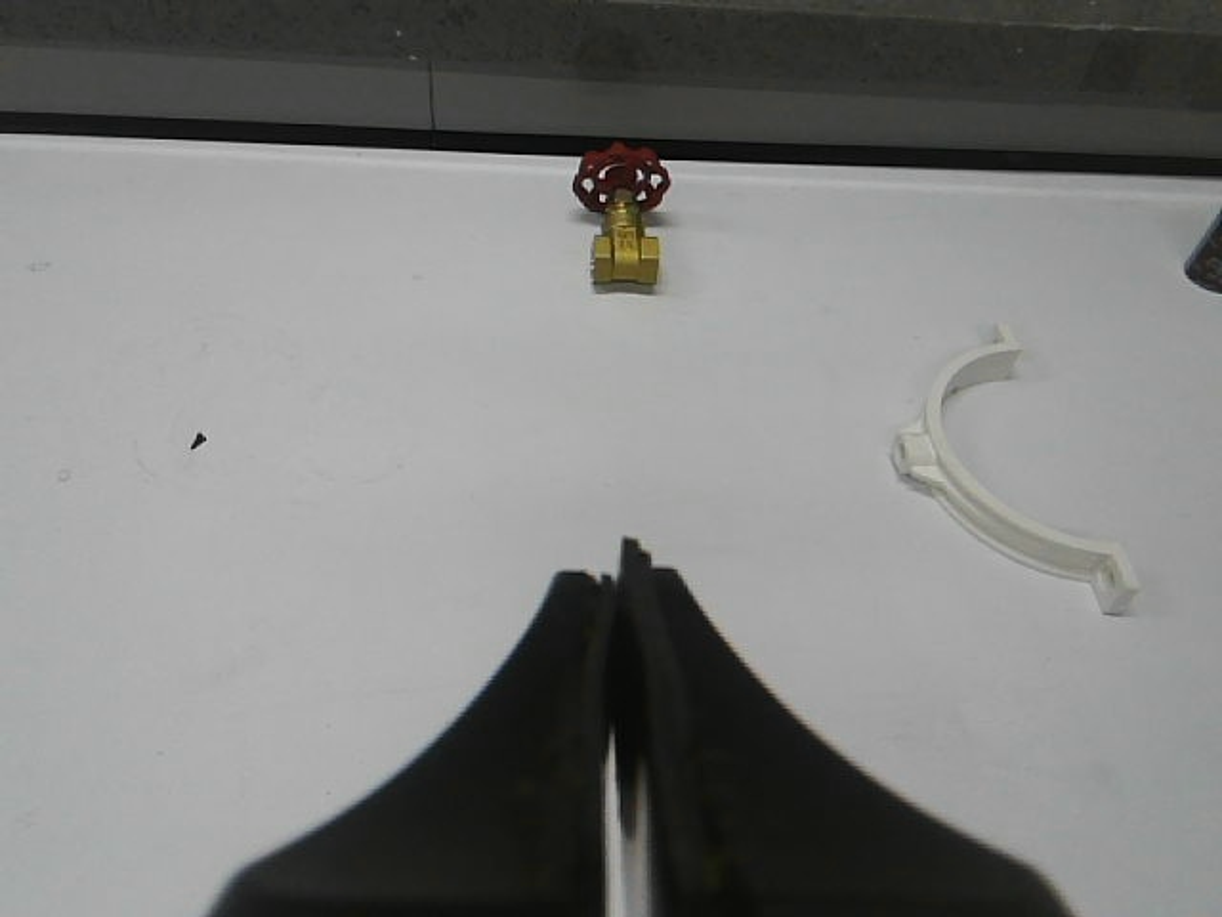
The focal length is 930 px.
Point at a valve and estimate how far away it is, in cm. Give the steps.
Position in the image: (621, 182)
Endpoints: (617, 280), (623, 143)
Apparent size = √((623 - 617)² + (280 - 143)²) = 137 px
True size ≈ 7.3 cm
Depth = focal length · true size / apparent size = 930 · 7.3 / 137 = 49.6 cm
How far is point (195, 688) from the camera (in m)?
0.327
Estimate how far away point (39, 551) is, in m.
0.361
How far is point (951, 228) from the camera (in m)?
0.542
